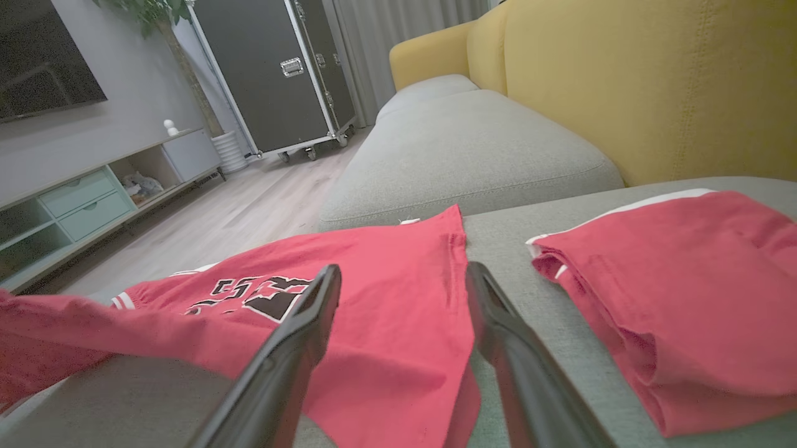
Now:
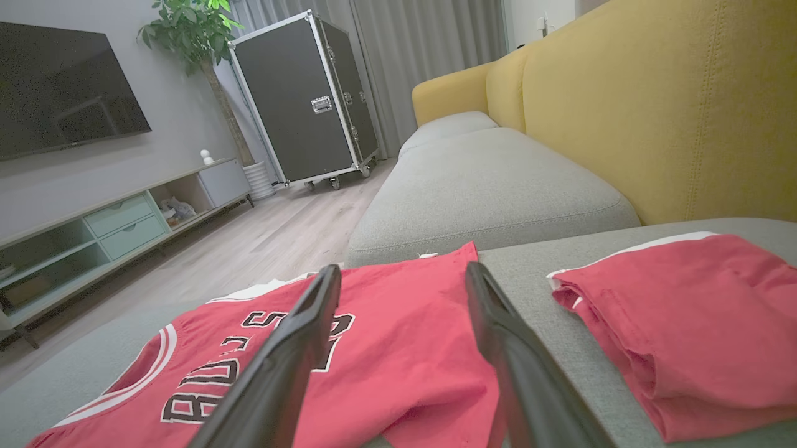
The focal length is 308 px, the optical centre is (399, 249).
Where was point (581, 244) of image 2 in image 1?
[564, 207]
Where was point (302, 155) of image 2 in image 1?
[275, 124]
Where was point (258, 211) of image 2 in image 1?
[230, 185]
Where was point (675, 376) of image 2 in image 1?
[679, 360]
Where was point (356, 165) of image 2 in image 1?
[332, 134]
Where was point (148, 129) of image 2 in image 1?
[103, 98]
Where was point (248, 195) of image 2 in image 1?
[218, 168]
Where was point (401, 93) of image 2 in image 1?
[378, 55]
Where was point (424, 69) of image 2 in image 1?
[402, 28]
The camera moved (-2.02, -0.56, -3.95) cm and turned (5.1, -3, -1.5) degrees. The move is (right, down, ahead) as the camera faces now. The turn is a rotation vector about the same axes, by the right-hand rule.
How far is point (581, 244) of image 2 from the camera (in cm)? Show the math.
Same point in image 1: (564, 207)
Lens distortion: small
Without the rotation = (564, 207) rotated by (-5.1, 3, 1.5) degrees = (585, 238)
Parallax in y = 238 - 244 = -6 px, too small to triangulate
Depth ≈ 36.7 cm
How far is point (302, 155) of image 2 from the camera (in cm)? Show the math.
Same point in image 1: (275, 124)
Lens distortion: small
Without the rotation = (275, 124) rotated by (-5.1, 3, 1.5) degrees = (300, 154)
Parallax in x = 300 - 302 = -2 px, too small to triangulate
Depth ≈ 260.1 cm
